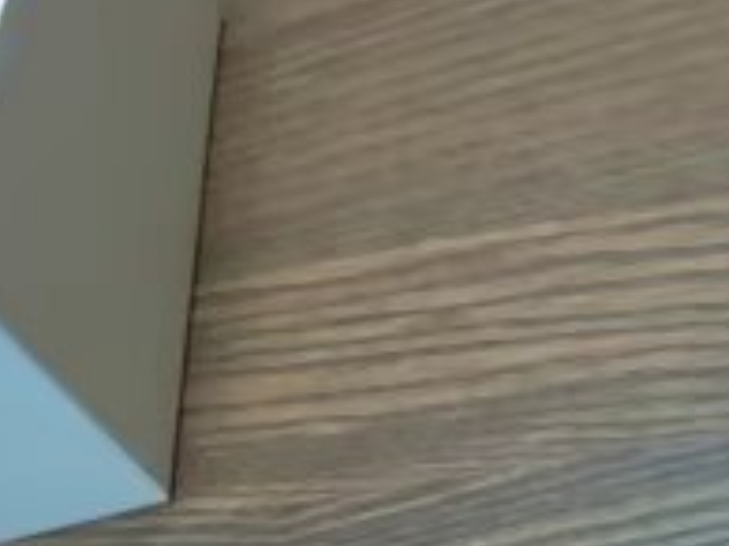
the point at (667, 353) camera range	26.2 cm
the point at (244, 129) distance to camera	37.5 cm
the point at (69, 211) camera depth	28.4 cm
the point at (472, 274) z-depth	30.0 cm
camera range to the point at (566, 69)	33.7 cm
